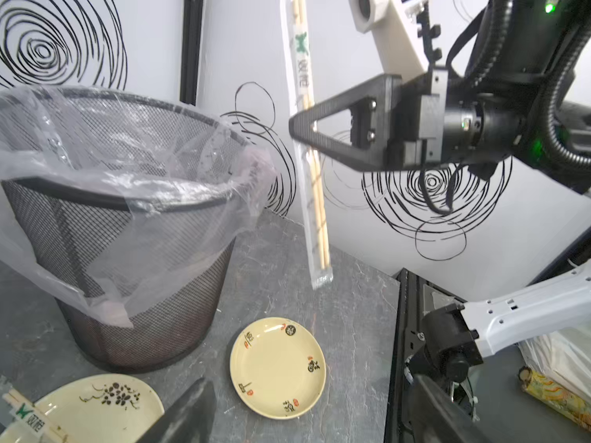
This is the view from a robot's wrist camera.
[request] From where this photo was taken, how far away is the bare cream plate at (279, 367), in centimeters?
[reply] 41.6 cm.
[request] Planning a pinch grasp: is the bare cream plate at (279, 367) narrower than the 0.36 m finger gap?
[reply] Yes.
